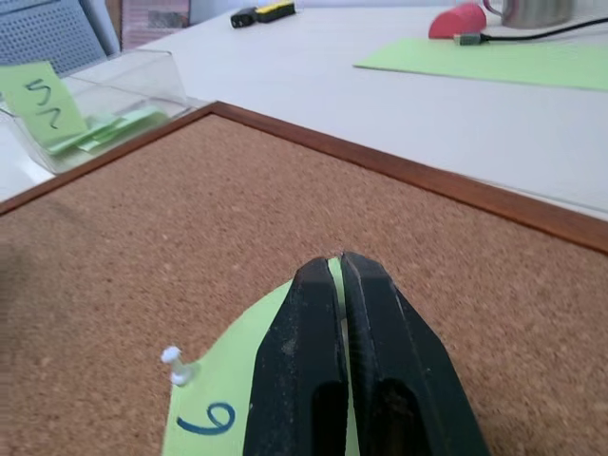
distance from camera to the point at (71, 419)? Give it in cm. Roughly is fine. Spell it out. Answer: thirteen centimetres
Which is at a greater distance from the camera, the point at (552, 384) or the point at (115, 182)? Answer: the point at (115, 182)
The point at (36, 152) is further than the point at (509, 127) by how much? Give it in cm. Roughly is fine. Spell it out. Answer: eight centimetres
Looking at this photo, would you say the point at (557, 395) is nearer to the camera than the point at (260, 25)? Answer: yes
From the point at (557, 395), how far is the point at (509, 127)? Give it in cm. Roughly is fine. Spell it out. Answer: eighteen centimetres
